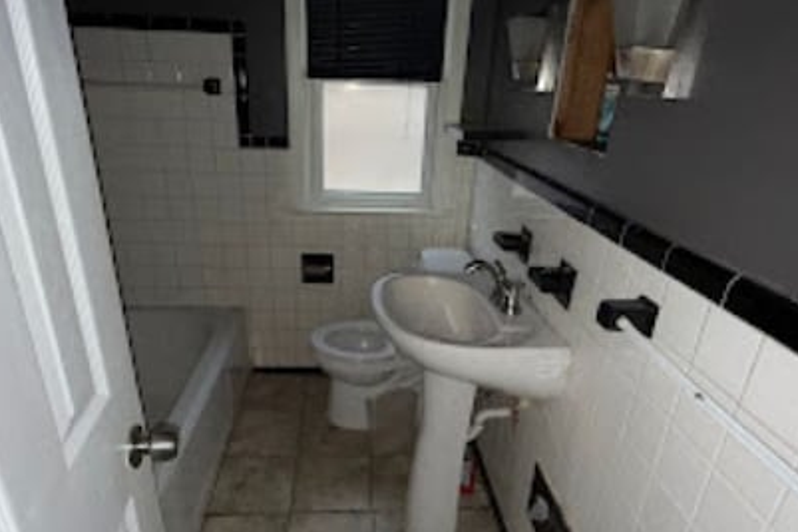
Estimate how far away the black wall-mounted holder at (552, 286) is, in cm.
132.9
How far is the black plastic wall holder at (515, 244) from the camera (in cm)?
165.0
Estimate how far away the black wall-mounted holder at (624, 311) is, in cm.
98.3
